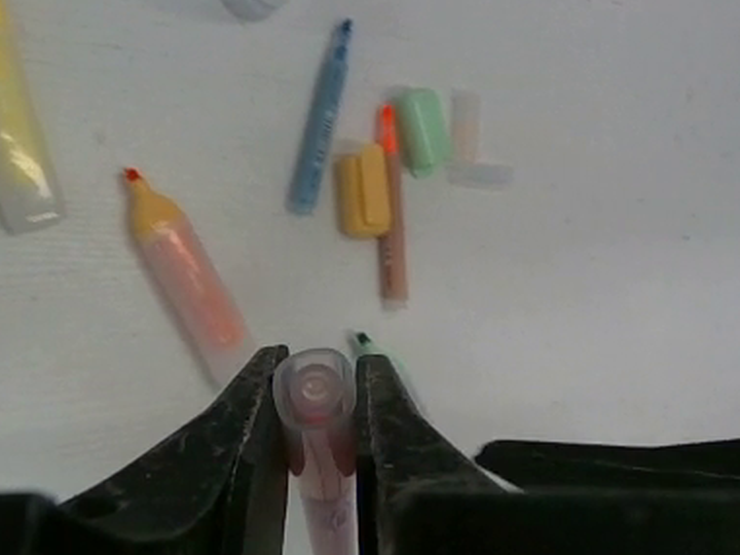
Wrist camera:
Between point x=139, y=111 and point x=532, y=191, the one more in the foreground is point x=139, y=111.
Point x=215, y=119 appears at a camera distance of 35.1 cm.
The camera depth at point x=715, y=421 is 56.3 cm.
The camera's distance to point x=478, y=82 comes out to 45.0 cm.
The distance of point x=139, y=111 from point x=532, y=191 is about 24.3 cm.
The camera sees point x=437, y=117 at a depth of 40.8 cm.
Judging by eye, point x=419, y=201 is 41.7 cm from the camera.
The estimated distance from point x=215, y=119 to point x=715, y=421 is 42.7 cm.
